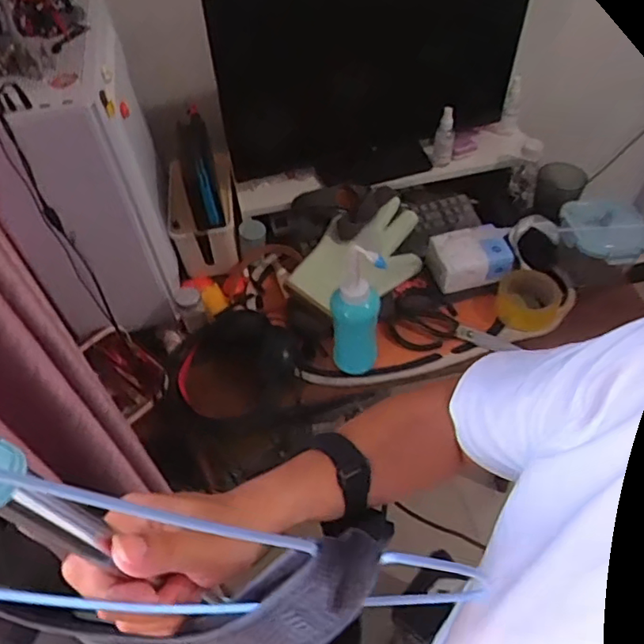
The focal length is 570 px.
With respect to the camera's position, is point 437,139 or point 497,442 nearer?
point 497,442

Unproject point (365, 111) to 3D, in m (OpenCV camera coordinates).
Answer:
(0.094, -0.456, 1.230)

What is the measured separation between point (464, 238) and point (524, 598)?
2.425 ft

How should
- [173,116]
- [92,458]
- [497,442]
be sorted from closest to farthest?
[497,442] < [92,458] < [173,116]

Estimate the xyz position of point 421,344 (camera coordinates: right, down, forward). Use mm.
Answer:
(169, 38, 966)

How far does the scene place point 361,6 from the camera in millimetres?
867

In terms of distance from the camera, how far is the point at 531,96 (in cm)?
110.3

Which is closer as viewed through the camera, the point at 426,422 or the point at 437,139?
the point at 426,422

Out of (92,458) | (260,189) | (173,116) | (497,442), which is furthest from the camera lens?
(260,189)

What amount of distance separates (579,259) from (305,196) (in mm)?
519

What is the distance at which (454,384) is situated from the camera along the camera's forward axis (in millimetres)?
456

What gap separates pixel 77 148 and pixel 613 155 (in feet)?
3.168

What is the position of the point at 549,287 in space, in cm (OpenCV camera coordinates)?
(40.8, -6.2, 101.5)

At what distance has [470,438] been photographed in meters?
0.415

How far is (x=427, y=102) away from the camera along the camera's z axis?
123.6cm

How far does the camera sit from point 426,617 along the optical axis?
121.0 cm

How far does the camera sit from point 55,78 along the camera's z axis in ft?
2.365

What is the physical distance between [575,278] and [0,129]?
92.9 cm

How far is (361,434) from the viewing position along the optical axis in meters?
0.428

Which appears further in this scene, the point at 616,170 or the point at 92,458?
the point at 616,170

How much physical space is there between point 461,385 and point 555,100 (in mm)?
937

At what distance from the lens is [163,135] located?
102.7cm

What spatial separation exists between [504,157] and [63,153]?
0.793 meters
